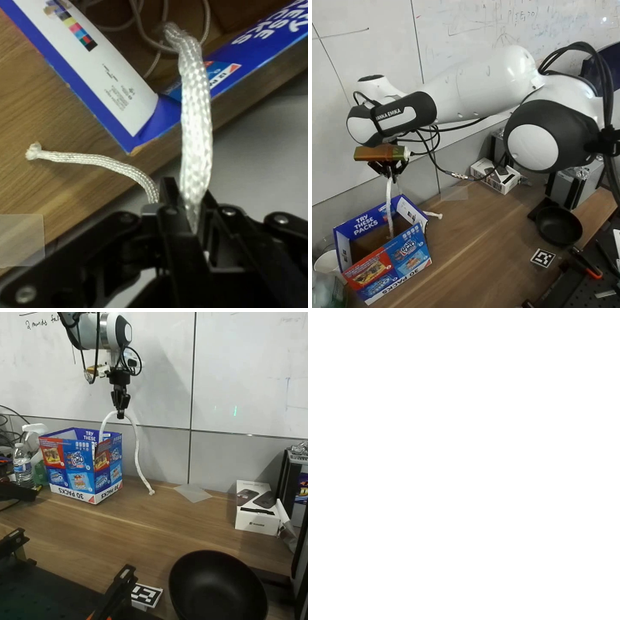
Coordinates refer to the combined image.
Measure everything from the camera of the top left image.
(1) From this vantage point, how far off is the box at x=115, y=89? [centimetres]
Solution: 21.4 cm.
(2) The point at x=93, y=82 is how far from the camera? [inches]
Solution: 8.0 in.
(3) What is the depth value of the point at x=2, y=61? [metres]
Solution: 0.392 m.
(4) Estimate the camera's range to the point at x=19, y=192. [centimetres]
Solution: 44.6 cm.
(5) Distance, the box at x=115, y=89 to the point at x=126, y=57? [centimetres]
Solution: 21.4 cm.
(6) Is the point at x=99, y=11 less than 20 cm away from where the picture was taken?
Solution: No.
